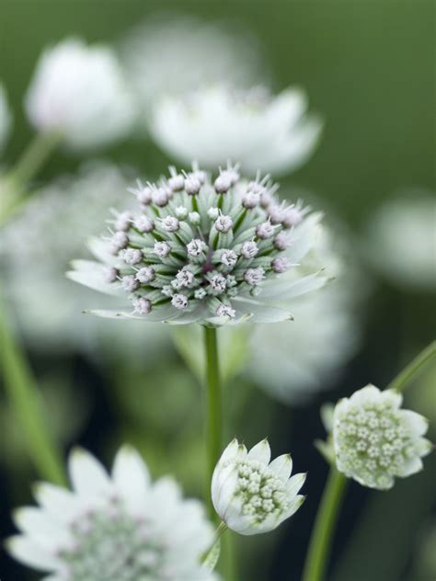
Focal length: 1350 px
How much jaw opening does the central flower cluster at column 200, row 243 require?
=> 27 mm
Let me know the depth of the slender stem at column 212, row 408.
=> 167 mm
